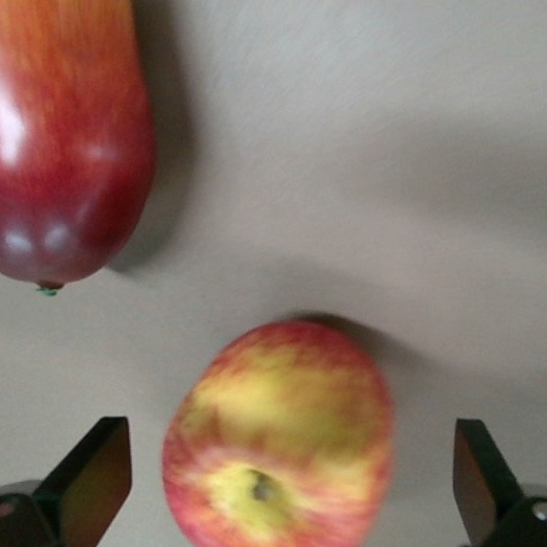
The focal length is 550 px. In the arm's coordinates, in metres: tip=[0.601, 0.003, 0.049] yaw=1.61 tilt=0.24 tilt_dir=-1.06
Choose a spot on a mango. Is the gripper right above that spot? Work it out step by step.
Mango: pixel (38, 94)
Where the gripper would land: (291, 448)
Offset right in the picture ≈ -0.068 m
Offset up in the picture ≈ 0.105 m
Picture right, in the arm's axes = (cos(yaw), sin(yaw)) = (cos(1.61), sin(1.61)) = (-0.039, 0.999)
Picture up, in the arm's axes = (-sin(yaw), cos(yaw)) = (-0.999, -0.039)
Move = offset right × picture right + offset up × picture up = -0.068 × (-0.039, 0.999) + 0.105 × (-0.999, -0.039) = (-0.102, -0.072) m
Target = tip + move = (0.601, 0.003) + (-0.102, -0.072) = (0.499, -0.069) m
Distance to move = √((-0.102)² + (-0.072)²) = 0.125 m
Lined up (within 0.02 m)? 0.125 ≥ 0.02, so no
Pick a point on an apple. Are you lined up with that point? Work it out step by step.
Apple: pixel (281, 448)
Where the gripper would land: (291, 448)
Offset right in the picture ≈ 0.001 m
Offset up in the picture ≈ 0.009 m
Picture right, in the arm's axes = (cos(yaw), sin(yaw)) = (cos(1.61), sin(1.61)) = (-0.039, 0.999)
Picture up, in the arm's axes = (-sin(yaw), cos(yaw)) = (-0.999, -0.039)
Move = offset right × picture right + offset up × picture up = 0.001 × (-0.039, 0.999) + 0.009 × (-0.999, -0.039) = (-0.009, 0.001) m
Target = tip + move = (0.601, 0.003) + (-0.009, 0.001) = (0.592, 0.004) m
Distance to move = √((-0.009)² + 0.001²) = 0.009 m
Lined up (within 0.02 m)? 0.009 < 0.02, so yes
